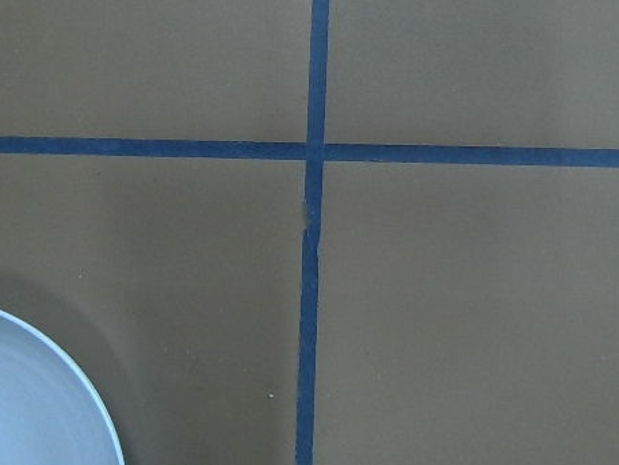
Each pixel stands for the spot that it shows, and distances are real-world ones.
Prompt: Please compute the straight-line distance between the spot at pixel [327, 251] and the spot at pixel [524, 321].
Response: 5 in

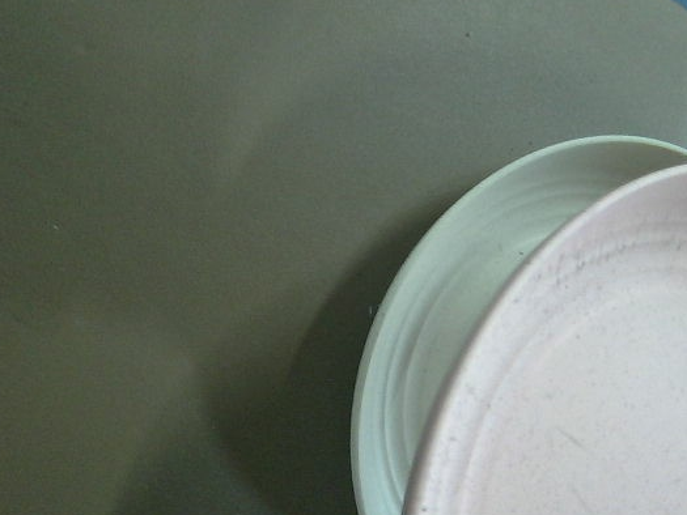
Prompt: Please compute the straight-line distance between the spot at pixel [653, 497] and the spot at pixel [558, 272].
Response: 3 in

